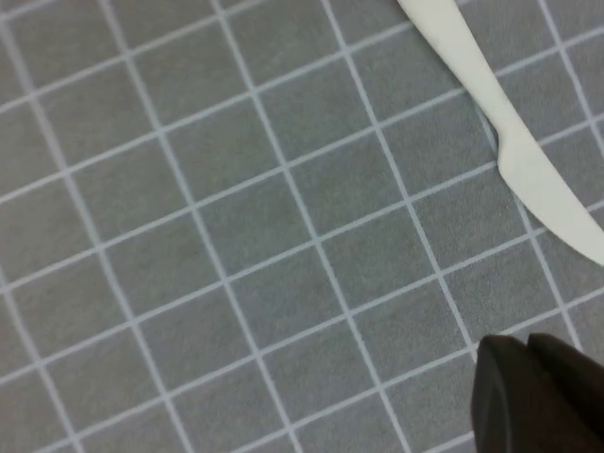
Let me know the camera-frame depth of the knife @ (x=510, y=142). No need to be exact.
about 278 mm
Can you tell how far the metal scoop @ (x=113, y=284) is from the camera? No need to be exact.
I'd need a view that shows the metal scoop, and this one doesn't.
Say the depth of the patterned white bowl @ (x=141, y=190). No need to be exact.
I don't see any patterned white bowl in this image.
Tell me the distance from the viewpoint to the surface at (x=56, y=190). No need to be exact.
about 278 mm
